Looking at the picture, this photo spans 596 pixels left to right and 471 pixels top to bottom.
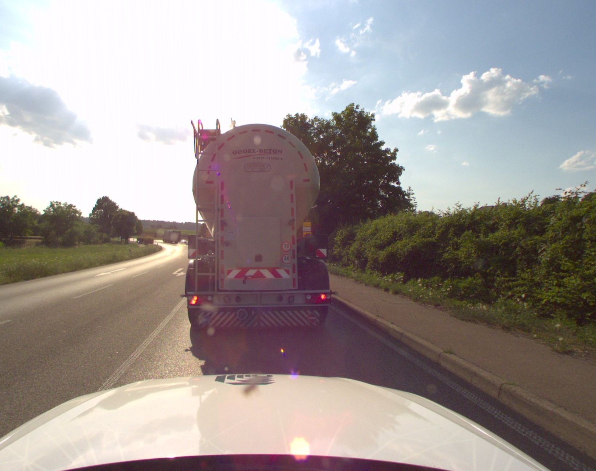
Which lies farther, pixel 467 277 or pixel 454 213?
pixel 454 213

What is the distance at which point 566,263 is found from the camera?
6.57 meters

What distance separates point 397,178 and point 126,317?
2277 cm

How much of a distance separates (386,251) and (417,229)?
1198 millimetres

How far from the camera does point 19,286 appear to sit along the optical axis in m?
11.0

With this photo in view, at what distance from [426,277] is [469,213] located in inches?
83.8

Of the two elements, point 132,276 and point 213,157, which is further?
point 132,276

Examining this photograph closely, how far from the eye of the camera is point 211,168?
6362 millimetres

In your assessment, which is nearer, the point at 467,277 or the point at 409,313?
the point at 409,313

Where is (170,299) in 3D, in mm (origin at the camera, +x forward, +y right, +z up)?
(9028, -3494, -1713)

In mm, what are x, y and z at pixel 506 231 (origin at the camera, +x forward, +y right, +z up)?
(8545, 4397, 86)

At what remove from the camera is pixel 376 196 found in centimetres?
2597

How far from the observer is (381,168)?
84.3 ft

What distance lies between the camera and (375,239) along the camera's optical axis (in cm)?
1438

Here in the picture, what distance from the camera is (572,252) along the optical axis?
6.78 m

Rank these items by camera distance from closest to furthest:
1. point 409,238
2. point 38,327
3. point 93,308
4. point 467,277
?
point 38,327 < point 93,308 < point 467,277 < point 409,238

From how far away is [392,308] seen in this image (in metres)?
7.88

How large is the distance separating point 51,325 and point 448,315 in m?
7.47

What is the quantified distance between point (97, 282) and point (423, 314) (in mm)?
11713

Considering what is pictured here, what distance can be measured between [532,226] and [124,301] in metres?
9.64

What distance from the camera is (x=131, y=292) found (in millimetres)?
10199

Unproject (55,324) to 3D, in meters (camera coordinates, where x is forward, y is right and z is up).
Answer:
(5.95, -4.61, -1.67)

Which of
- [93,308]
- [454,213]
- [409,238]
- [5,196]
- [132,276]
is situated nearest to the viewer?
[93,308]
